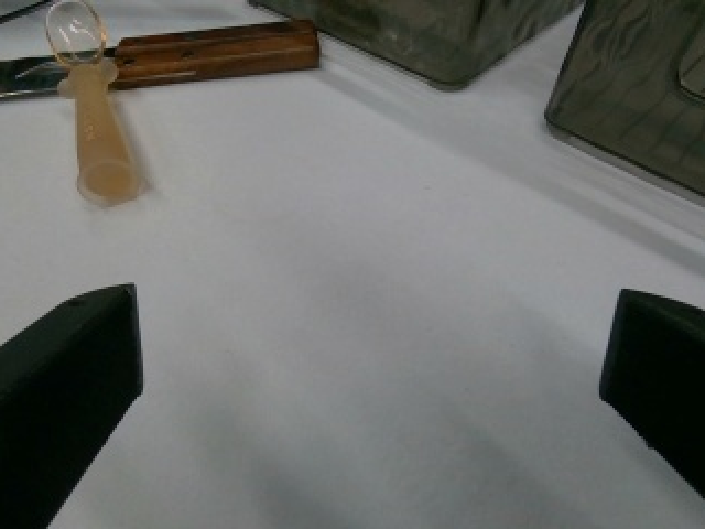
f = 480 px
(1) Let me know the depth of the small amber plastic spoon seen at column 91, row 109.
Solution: 18.7 centimetres.
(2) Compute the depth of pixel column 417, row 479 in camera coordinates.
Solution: 11.6 centimetres.
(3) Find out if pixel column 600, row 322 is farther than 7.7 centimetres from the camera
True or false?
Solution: True.
